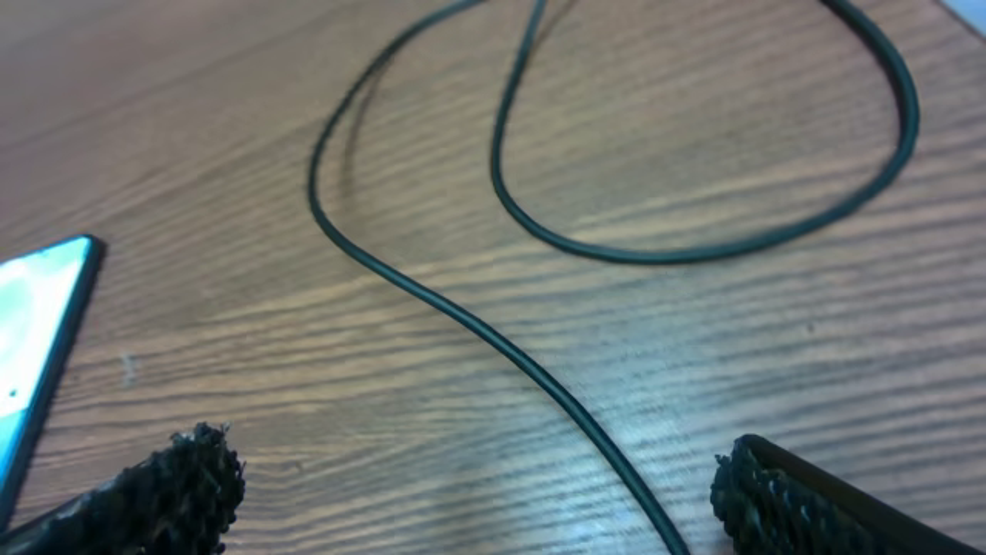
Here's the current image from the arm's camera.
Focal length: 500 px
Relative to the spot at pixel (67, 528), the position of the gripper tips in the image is higher.
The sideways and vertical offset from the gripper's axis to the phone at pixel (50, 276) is 9.7 in left and 1.8 in down.
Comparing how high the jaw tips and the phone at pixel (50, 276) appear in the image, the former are lower.
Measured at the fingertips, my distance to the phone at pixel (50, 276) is 12.1 in.
